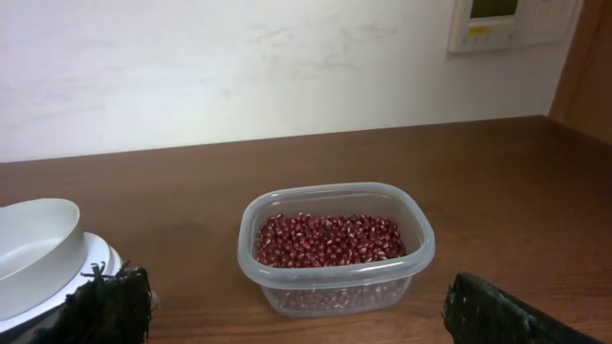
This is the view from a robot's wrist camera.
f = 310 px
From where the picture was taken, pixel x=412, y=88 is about twenty-four inches away.
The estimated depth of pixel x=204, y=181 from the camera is nineteen inches.
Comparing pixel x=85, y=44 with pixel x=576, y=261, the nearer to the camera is pixel x=576, y=261.
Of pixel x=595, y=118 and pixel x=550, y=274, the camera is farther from pixel x=595, y=118.
